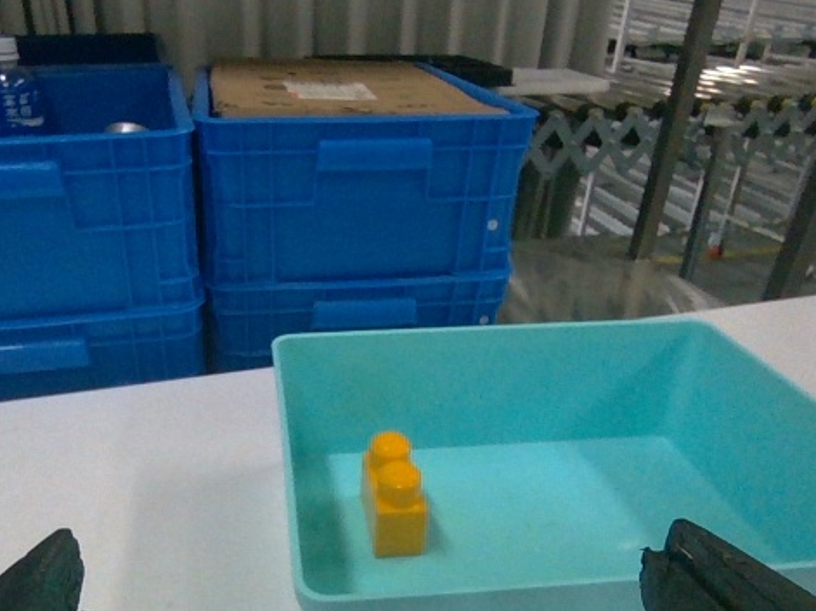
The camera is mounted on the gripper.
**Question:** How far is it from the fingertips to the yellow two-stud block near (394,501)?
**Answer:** 33.3 cm

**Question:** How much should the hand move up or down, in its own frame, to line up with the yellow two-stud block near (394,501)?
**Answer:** 21.0 cm down

